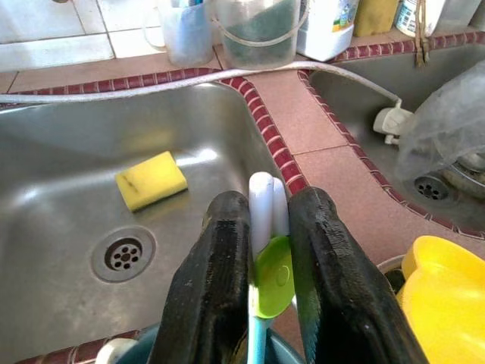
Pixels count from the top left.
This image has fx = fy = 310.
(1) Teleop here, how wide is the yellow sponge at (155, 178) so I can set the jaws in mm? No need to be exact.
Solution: 90
